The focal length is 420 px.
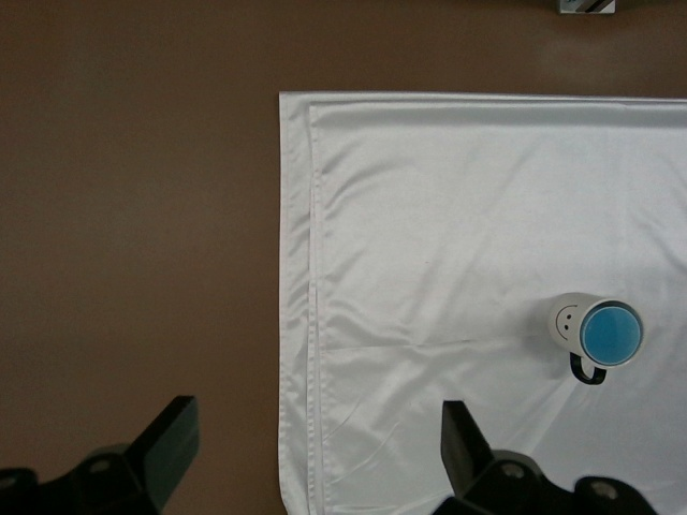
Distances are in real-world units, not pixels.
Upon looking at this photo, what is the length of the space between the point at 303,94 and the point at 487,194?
0.30 meters

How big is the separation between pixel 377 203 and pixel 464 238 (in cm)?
13.9

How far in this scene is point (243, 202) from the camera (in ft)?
1.97

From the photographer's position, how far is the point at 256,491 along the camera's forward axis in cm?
62.2

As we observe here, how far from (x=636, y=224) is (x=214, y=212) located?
62.7 centimetres

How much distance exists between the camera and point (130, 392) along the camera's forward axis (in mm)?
609

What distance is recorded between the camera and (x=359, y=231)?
0.61m

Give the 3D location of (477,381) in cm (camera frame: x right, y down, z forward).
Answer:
(19.6, 18.0, 62.4)

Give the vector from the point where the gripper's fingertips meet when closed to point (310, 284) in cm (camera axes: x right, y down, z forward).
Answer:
(-4.2, -2.9, 44.4)

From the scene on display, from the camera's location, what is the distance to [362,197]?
1.983ft

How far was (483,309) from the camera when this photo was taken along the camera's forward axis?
0.62 meters

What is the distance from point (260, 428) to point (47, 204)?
44.8 cm

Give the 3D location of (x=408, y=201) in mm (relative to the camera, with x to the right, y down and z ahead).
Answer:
(90, -89, 607)

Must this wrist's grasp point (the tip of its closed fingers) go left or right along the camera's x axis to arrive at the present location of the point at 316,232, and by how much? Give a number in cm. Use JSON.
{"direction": "left", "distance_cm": 3.4}

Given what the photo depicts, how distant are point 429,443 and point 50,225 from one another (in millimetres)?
641

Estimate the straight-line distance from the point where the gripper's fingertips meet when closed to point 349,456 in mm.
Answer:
512

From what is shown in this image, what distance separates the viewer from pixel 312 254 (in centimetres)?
60.5

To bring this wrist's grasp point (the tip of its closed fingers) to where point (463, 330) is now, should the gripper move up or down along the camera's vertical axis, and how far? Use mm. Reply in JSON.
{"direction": "down", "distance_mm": 40}

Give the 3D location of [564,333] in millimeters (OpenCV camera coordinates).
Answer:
(300, 98, 572)

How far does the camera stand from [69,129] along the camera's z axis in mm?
587

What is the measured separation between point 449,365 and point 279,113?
44.6 cm

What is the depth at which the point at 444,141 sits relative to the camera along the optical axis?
0.60 metres
